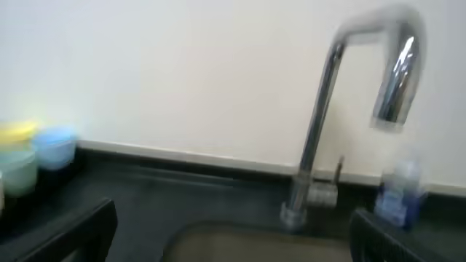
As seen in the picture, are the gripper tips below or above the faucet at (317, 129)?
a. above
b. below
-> b
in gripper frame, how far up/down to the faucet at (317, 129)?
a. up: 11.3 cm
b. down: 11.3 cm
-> b
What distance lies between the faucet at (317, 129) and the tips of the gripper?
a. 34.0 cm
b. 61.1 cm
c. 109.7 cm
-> a
